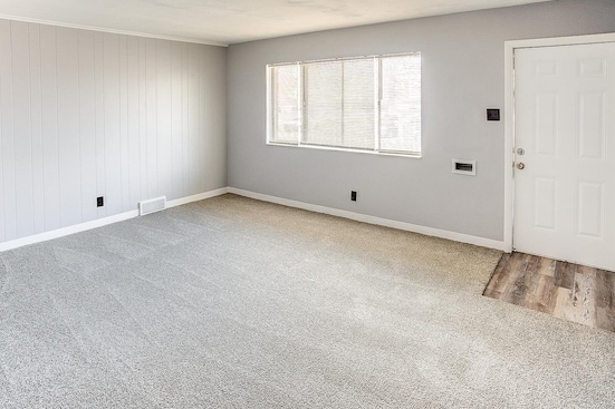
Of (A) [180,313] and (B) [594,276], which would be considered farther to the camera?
(B) [594,276]

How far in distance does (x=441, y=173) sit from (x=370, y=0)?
6.50 feet

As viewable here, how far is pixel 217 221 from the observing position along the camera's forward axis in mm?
5758

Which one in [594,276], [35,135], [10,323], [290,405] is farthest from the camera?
[35,135]

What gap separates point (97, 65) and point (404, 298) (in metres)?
4.42

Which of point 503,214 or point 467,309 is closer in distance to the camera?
point 467,309

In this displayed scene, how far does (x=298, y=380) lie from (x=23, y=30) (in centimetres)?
455

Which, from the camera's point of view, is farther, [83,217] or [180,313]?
[83,217]

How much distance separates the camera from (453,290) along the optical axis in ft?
12.1

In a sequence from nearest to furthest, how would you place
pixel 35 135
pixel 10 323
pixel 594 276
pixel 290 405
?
pixel 290 405, pixel 10 323, pixel 594 276, pixel 35 135

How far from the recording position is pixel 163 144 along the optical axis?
630 centimetres

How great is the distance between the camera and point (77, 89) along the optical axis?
17.2 ft

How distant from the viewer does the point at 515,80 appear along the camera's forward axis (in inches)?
172

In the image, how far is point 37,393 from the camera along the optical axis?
2.35 m

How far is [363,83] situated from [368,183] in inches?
48.3

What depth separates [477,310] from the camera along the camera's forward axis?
3.33 m

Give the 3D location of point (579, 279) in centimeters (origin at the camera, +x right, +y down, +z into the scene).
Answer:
(233, 64, 390)

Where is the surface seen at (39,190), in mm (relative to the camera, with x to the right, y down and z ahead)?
(-2933, -159, 5012)

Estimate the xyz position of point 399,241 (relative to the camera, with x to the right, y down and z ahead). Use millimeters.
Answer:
(997, 401, 4964)

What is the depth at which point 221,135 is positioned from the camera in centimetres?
716

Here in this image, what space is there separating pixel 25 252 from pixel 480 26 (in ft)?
16.7

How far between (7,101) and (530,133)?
17.0 feet

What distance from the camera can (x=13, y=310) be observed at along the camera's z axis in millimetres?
3314
